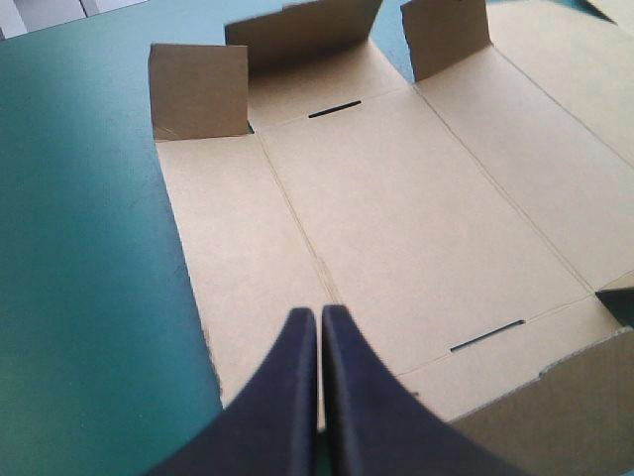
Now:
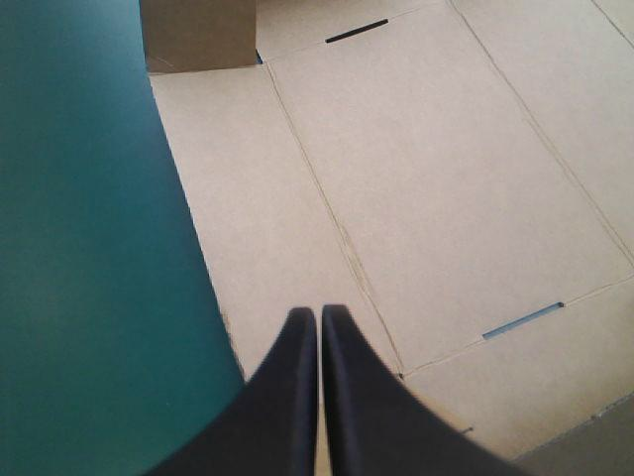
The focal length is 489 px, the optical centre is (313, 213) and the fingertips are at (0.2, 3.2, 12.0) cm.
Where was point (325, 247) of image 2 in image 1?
[303, 274]
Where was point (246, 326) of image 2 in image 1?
[225, 341]
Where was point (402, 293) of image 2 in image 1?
[375, 313]
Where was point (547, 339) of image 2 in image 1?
[510, 352]
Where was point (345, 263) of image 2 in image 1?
[321, 288]
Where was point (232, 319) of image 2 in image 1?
[213, 335]
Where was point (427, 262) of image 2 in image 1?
[397, 287]
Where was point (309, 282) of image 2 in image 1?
[287, 304]
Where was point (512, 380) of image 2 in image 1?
[480, 388]
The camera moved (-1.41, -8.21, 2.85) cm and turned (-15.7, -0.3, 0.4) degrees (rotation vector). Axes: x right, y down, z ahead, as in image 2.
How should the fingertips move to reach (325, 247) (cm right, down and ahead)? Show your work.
Same point in image 1: (303, 274)
Lens distortion: small
With the camera's turn undone = (303, 274) rotated by (15.7, 0.3, -0.4) degrees = (306, 139)
Parallax in y = 139 - 247 = -108 px
Pixels from centre = 139 - 213 = -74 px
Depth = (focal length · move down - pixels from centre · move ahead) / parallax = (489 · (-8.21) - (-74) · 2.85) / (-108) = (-4014.69 - (-210.9)) / (-108) = -3803.79 / (-108) = 35.2 cm
Right of the camera = (x - centre x) · depth / focal length = (325 - 313) · 35.2 / 489 = 0.9 cm
Down from the camera = (y - centre y) · depth / focal length = (247 - 213) · 35.2 / 489 = 2.4 cm
From the fingertips = (right, down, depth) - fingertips = (0.9, 2.4, 35.2) - (0.2, 3.2, 12.0) = (0.7, -0.8, 23.2) cm
Between the fingers? no
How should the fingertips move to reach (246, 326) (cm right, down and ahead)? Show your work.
Same point in image 1: (225, 341)
Lens distortion: small
With the camera's turn undone = (225, 341) rotated by (15.7, 0.3, -0.4) degrees = (231, 205)
Parallax in y = 205 - 326 = -121 px
Pixels from centre = 205 - 213 = -8 px
Depth = (focal length · move down - pixels from centre · move ahead) / parallax = (489 · (-8.21) - (-8) · 2.85) / (-121) = (-4014.69 - (-22.8)) / (-121) = -3991.89 / (-121) = 33.0 cm
Right of the camera = (x - centre x) · depth / focal length = (246 - 313) · 33.0 / 489 = -4.5 cm
Down from the camera = (y - centre y) · depth / focal length = (326 - 213) · 33.0 / 489 = 7.6 cm
From the fingertips = (right, down, depth) - fingertips = (-4.5, 7.6, 33.0) - (0.2, 3.2, 12.0) = (-4.7, 4.4, 21.0) cm
Between the fingers? no
